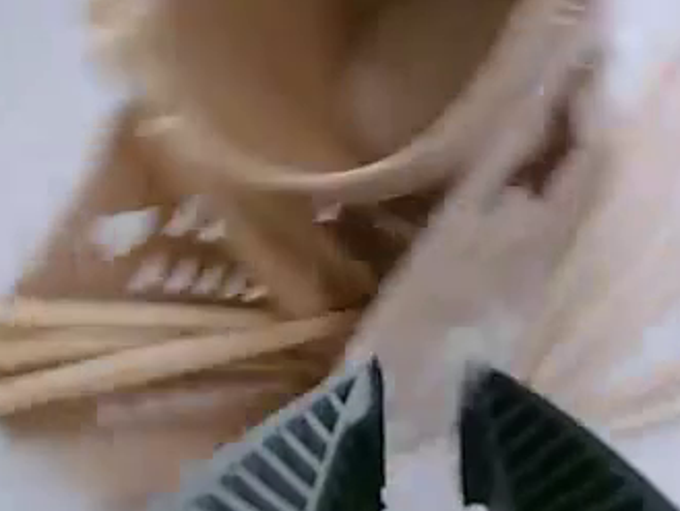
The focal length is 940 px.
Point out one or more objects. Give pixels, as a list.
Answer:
- basket (137, 230)

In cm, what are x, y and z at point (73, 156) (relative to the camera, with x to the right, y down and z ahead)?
(-11.5, -4.3, 42.0)

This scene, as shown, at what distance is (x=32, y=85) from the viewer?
0.43m

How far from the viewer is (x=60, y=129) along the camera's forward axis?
0.42m

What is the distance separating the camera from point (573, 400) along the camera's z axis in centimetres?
32.8

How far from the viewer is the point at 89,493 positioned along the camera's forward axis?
1.306 ft

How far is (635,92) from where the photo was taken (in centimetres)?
33.0

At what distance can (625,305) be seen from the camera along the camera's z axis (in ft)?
1.06

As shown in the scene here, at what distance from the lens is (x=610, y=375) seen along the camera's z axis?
32.4 centimetres

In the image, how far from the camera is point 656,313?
0.32 meters
